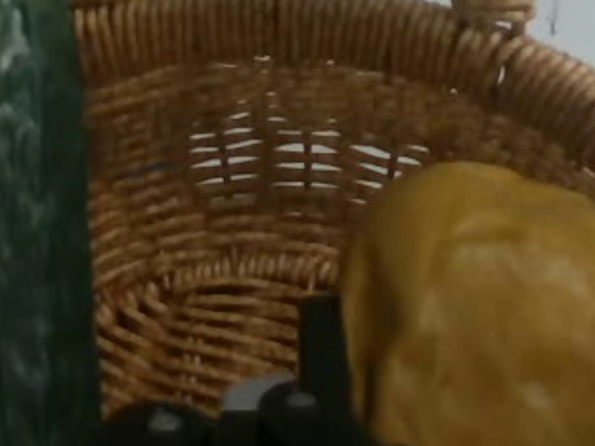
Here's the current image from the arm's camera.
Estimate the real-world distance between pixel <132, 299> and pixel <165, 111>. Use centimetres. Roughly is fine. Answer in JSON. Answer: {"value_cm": 5}
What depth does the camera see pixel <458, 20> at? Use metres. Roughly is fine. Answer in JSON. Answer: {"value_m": 0.25}
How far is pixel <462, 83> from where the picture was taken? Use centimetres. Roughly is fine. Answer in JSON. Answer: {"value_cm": 26}
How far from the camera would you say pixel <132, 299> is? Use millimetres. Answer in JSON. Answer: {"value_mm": 303}
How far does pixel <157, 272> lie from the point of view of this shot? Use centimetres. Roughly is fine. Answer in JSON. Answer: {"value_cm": 30}
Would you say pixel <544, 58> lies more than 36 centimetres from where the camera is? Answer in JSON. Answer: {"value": false}
